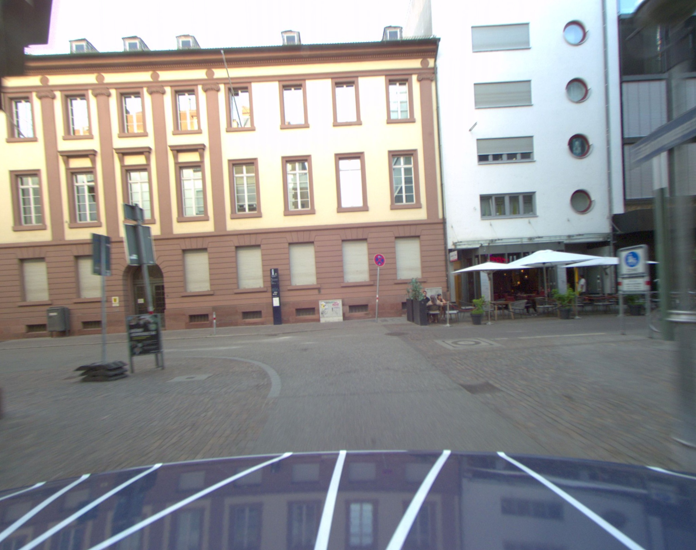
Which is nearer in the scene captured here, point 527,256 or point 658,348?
point 658,348

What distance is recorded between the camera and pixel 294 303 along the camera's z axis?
15466mm

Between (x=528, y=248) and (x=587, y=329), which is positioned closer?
(x=587, y=329)

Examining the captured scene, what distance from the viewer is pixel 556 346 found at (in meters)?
7.51

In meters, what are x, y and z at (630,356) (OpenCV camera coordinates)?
(5.63, 1.65, 6.16)

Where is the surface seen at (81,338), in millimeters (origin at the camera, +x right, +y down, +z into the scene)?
(-13297, 3155, 14840)

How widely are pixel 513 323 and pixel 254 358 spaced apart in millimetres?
10042

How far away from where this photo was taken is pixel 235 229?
1560 cm

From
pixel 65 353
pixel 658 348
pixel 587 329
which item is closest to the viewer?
pixel 658 348

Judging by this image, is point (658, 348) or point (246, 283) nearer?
point (658, 348)

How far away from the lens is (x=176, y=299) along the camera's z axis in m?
15.3

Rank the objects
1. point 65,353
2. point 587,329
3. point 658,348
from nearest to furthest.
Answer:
point 658,348 < point 587,329 < point 65,353

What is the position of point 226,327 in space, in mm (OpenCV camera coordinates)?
(-6220, 2652, 15261)

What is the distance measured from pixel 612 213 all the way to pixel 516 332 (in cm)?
1087

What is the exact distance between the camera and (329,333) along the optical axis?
12.4 meters

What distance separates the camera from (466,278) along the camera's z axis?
17207mm

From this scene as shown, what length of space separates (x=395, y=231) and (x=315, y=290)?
5.01m

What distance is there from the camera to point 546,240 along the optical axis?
53.1 ft

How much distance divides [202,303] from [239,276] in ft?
7.53

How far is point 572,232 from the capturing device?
16.2m

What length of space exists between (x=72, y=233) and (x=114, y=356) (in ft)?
31.4

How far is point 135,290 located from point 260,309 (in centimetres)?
689

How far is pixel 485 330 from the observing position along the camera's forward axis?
1121 centimetres
